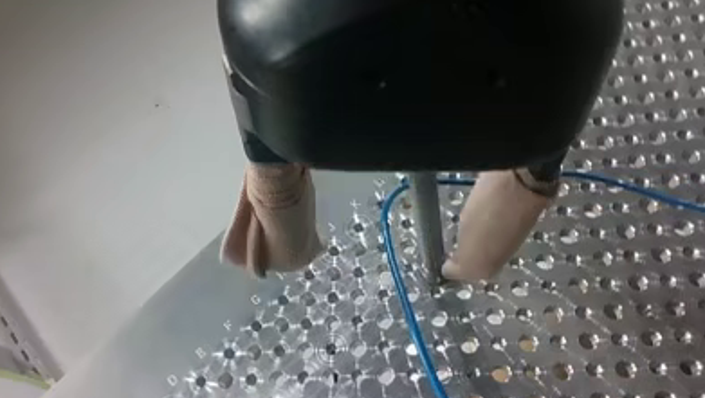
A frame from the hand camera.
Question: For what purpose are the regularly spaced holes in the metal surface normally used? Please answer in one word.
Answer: Mounting

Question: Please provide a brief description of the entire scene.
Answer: A black gripper body with two beige-covered fingers is positioned above a shiny metal surface filled with rows of holes. A slender grey post stands between the fingers, and a blue cable curves across the surface. A plain, pale area is visible on the left.

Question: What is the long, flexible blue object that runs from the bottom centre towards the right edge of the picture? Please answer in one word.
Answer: Cable

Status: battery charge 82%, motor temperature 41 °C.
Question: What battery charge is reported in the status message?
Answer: 82%

Question: Compute the depth of point [231, 307] in camera coordinates. In millimeters, please. Just the number.
Answer: 308

Question: Quick one: depth of point [82, 330] in millimeters? Just the number.
Answer: 1112

Question: How much distance lies between point [444, 217] and the thin metal post at pixel [428, 224], point to point in millimeters? Just the number.
Answer: 70

Question: what is distance of the thin metal post at pixel [428, 224] to the camera
In millimeters, please. Just the number.
Answer: 242

